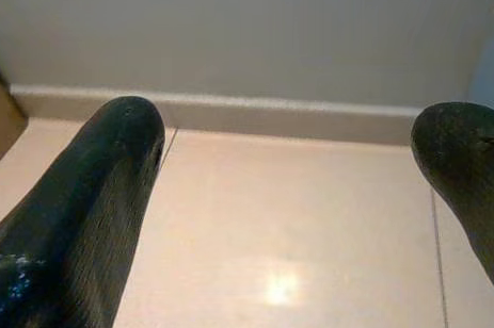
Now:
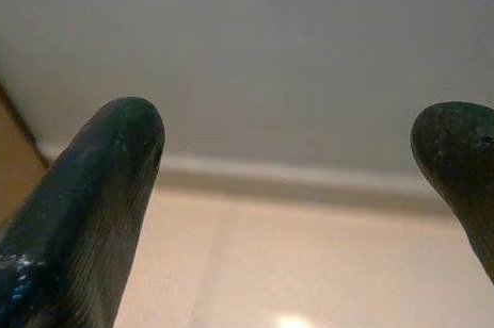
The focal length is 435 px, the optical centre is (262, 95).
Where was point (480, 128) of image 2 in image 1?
on the gripper
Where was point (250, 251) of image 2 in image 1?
[176, 164]
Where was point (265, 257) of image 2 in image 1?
[188, 169]
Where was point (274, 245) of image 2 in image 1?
[198, 159]
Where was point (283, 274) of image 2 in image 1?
[202, 182]
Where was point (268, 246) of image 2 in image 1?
[192, 160]
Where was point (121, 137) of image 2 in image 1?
on the gripper
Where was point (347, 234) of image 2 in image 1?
[263, 151]
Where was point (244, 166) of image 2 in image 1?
[174, 91]
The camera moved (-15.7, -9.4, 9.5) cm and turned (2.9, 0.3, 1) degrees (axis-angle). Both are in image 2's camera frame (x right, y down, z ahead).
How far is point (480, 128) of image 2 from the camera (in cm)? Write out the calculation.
In image 1: it moves with the camera, so can't triangulate
Estimated depth ≈ 8.0 cm
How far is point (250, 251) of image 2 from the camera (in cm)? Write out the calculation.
In image 1: (176, 164)
Lens distortion: small
Corrected for the turn = (176, 164) rotated by (-2.9, -0.3, -1) degrees = (174, 188)
Parallax in x = 174 − 250 = -76 px
Pixels from centre = 174 − 262 = -88 px
Depth = (focal length × move right − pixels from centre × move ahead) ÷ parallax = (435 × (-15.7) − (-88) × 9.5) ÷ (-76) = (-6829.5 − (-836)) ÷ (-76) = -5993.5 ÷ (-76) = 78.9 cm
